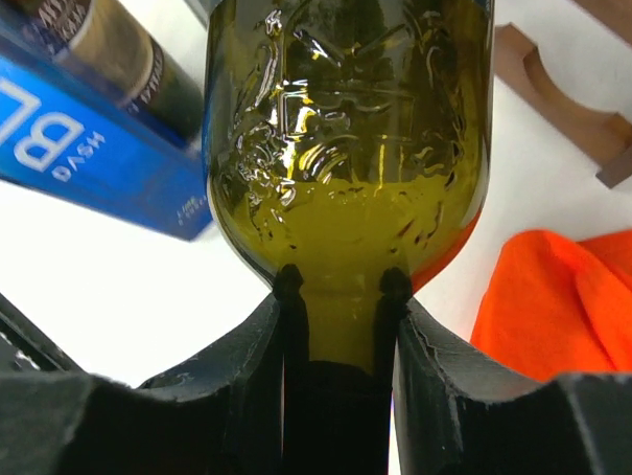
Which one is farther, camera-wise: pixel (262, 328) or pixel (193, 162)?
Pixel (193, 162).

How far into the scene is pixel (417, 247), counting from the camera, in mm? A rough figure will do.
96 mm.

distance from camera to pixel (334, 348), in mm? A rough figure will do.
101 mm.

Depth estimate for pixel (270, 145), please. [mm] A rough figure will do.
95 mm.

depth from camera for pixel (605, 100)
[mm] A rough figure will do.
323 mm.

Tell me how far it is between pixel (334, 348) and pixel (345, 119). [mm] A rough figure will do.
50 mm.

